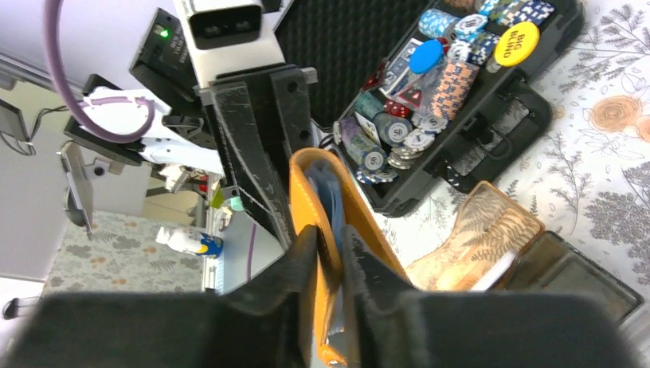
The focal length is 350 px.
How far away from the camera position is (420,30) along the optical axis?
521 millimetres

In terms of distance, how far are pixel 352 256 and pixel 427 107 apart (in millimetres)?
386

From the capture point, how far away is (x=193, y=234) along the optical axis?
905 millimetres

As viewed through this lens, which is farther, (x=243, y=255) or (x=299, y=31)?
(x=243, y=255)

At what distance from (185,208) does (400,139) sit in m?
2.90

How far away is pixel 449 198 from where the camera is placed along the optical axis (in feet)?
1.48

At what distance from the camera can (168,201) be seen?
9.646 feet

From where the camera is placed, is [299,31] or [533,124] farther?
[299,31]

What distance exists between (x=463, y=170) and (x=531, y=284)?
16.3cm

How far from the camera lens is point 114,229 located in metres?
2.18

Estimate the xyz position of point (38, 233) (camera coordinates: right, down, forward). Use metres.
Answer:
(-1.575, 0.274, 1.904)

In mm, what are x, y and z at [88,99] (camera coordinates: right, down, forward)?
(-312, -112, 456)

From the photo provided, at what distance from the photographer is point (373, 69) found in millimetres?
587

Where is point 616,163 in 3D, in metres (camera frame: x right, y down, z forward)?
(0.279, -0.020, 0.322)

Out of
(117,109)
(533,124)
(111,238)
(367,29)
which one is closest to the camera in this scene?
(533,124)

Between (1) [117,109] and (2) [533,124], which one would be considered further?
(1) [117,109]

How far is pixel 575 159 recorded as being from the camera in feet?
1.15

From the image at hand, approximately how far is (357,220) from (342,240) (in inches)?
0.97

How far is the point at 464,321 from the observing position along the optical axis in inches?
1.21

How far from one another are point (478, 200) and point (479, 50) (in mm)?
184

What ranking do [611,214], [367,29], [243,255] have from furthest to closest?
[243,255] > [367,29] > [611,214]

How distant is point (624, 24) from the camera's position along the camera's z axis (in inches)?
14.12

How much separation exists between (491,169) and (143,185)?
8.702 feet
